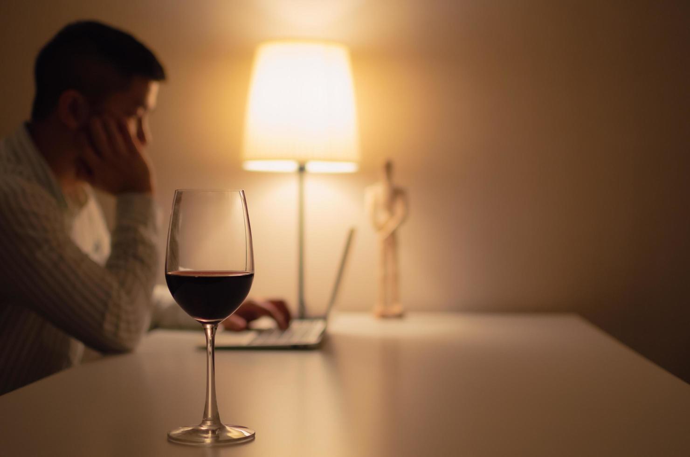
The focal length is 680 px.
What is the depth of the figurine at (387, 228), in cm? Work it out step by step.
Edge pixels: (388, 159), (388, 318)
Real size ≈ 38.1 cm
Apparent size = 318 - 159 = 159 px
Distance from the camera = focal length × real size / apparent size = 680 × 38.1 / 159 = 162.9 cm
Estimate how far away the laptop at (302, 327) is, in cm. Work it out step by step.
Edge pixels: (215, 348), (354, 236)
Real size ≈ 33.3 cm
Apparent size = √((354 - 215)² + (348 - 236)²) = 179 px
Distance from the camera = focal length × real size / apparent size = 680 × 33.3 / 179 = 126.5 cm
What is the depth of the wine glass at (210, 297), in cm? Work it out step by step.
Edge pixels: (210, 191), (209, 447)
Real size ≈ 23.8 cm
Apparent size = √((210 - 209)² + (447 - 191)²) = 256 px
Distance from the camera = focal length × real size / apparent size = 680 × 23.8 / 256 = 63.2 cm
